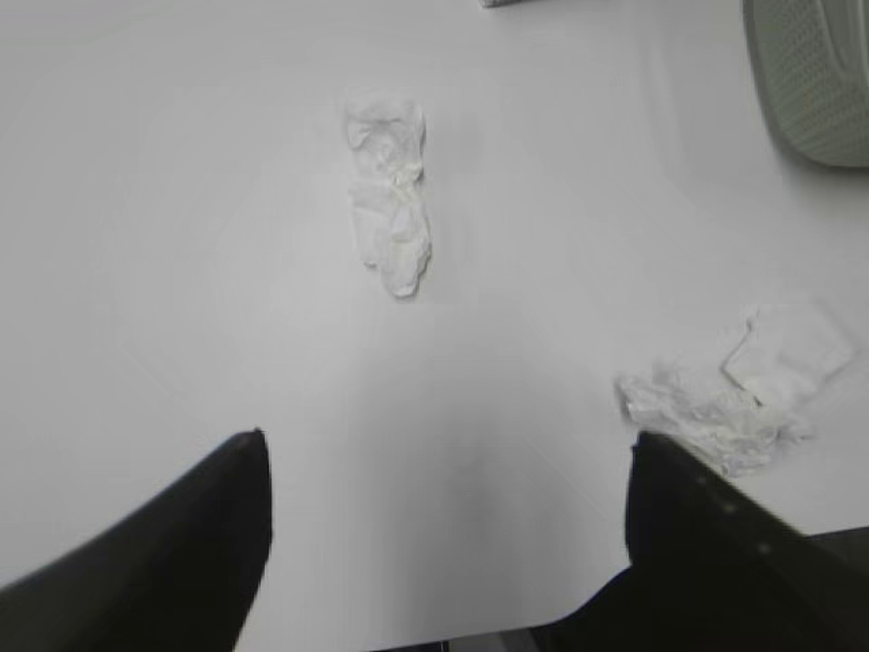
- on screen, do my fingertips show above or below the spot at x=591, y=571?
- In the photo, the fingertips are above the spot at x=591, y=571.
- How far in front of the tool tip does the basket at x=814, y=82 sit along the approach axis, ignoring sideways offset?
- The basket at x=814, y=82: 22.5 cm.
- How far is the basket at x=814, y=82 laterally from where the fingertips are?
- 17.0 cm to the right to line up with the basket at x=814, y=82.
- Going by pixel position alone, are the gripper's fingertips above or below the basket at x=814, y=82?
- In the picture, the gripper's fingertips are below the basket at x=814, y=82.
